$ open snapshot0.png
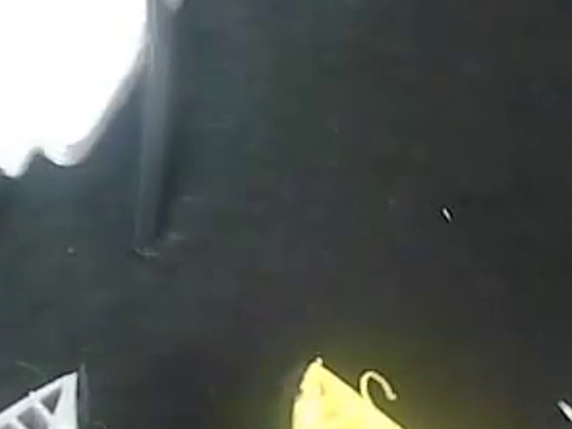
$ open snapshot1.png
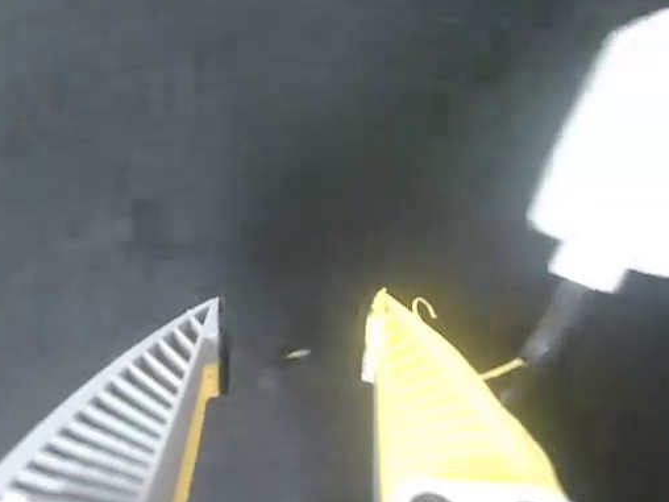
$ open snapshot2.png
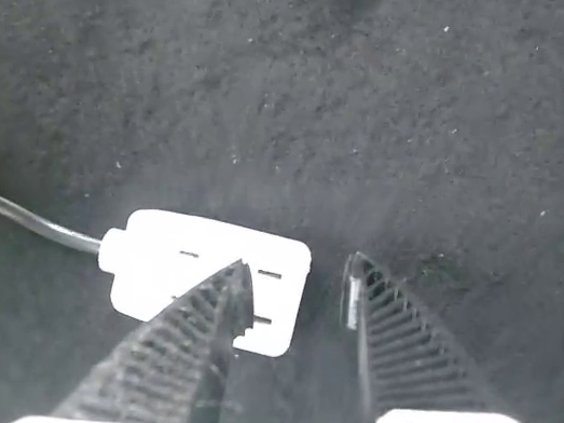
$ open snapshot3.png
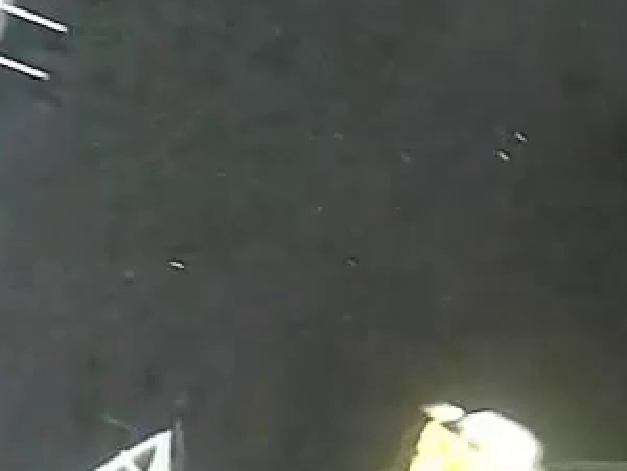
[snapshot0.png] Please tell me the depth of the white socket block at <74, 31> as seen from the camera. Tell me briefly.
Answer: That's 5.9 in.
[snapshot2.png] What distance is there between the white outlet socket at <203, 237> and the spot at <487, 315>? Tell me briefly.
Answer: Roughly 3.4 in.
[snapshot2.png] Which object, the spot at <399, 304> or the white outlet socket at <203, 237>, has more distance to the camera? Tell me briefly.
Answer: Farther: the white outlet socket at <203, 237>
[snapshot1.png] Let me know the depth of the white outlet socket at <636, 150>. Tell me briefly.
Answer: The camera is 4.9 in from the white outlet socket at <636, 150>.
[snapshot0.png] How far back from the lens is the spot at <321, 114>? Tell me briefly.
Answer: Roughly 7.1 in from the viewpoint.
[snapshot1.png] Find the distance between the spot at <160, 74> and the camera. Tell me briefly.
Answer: Estimated at 5.4 in.
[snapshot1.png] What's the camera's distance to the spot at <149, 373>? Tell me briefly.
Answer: 3.9 in.
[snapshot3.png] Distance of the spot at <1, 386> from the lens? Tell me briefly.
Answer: The depth is 7.9 in.
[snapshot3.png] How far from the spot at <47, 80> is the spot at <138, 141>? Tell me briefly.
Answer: Estimated: 1.0 in.
